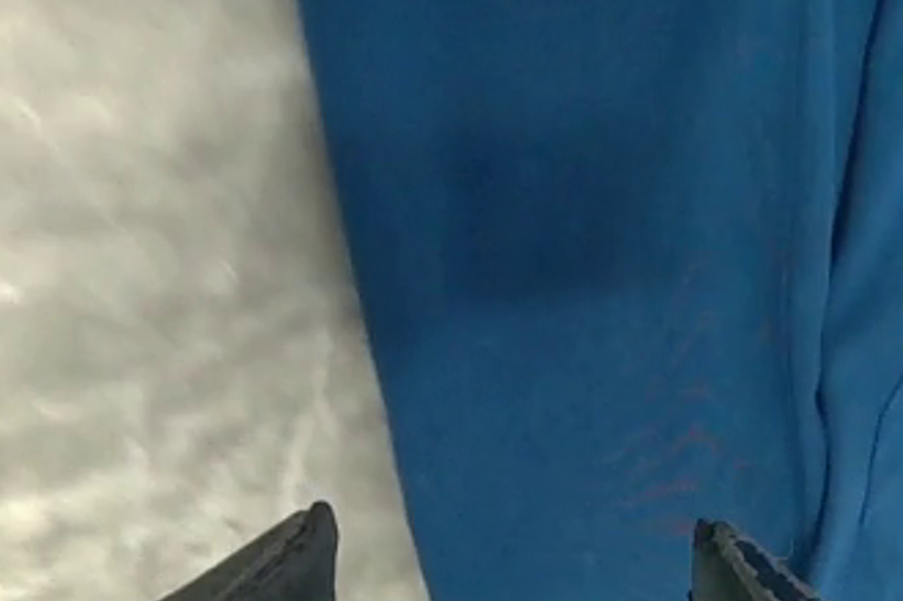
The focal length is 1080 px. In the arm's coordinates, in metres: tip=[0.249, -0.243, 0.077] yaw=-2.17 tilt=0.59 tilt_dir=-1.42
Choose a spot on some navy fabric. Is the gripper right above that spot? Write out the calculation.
Navy fabric: at (786, 89)
Going straight down, the gripper lands at: (377, 364)
Error right in the image ≈ 0.085 m
Error up in the image ≈ 0.044 m
Image right, in the arm's axes = (cos(yaw), sin(yaw)) = (cos(-2.17), sin(-2.17)) = (-0.564, -0.826)
Image up, in the arm's axes = (-sin(yaw), cos(yaw)) = (0.826, -0.564)
Move = error right · image right + error up · image up = 0.085 · (-0.564, -0.826) + 0.044 · (0.826, -0.564) = (-0.012, -0.095) m
New position = tip + move = (0.249, -0.243) + (-0.012, -0.095) = (0.237, -0.338) m
Length of the move = √((-0.012)² + (-0.095)²) = 0.096 m
Lined up (within 0.02 m)? 0.096 ≥ 0.02, so no
